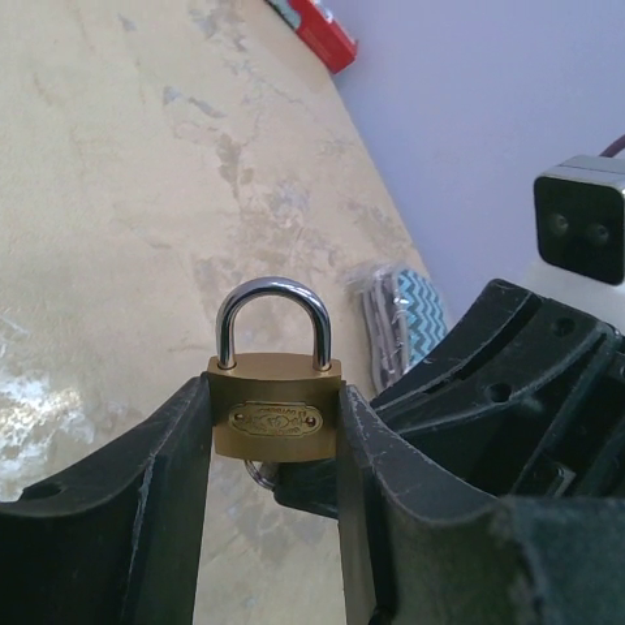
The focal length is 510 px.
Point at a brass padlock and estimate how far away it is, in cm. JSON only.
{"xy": [272, 400], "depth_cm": 13.9}
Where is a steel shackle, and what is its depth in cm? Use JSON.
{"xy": [272, 285], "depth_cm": 13.4}
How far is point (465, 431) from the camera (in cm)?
17.7
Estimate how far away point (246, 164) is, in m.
0.487
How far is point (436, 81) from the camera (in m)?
0.677
